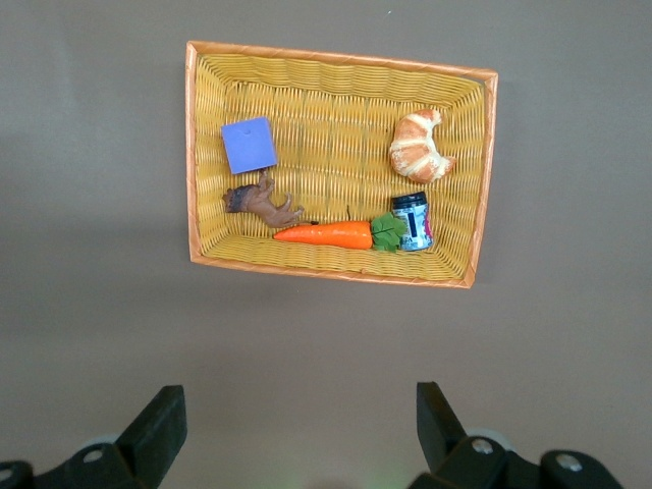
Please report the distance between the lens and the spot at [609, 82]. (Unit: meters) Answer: The distance between the lens and the spot at [609, 82] is 0.552 meters.
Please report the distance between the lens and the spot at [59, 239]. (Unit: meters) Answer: The distance between the lens and the spot at [59, 239] is 0.594 meters.
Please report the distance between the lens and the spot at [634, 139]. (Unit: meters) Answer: The distance between the lens and the spot at [634, 139] is 0.566 meters.
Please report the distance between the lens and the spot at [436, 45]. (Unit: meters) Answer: The distance between the lens and the spot at [436, 45] is 0.545 meters.
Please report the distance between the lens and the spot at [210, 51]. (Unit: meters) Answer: The distance between the lens and the spot at [210, 51] is 0.483 meters.
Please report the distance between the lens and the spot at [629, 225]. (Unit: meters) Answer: The distance between the lens and the spot at [629, 225] is 0.589 meters.
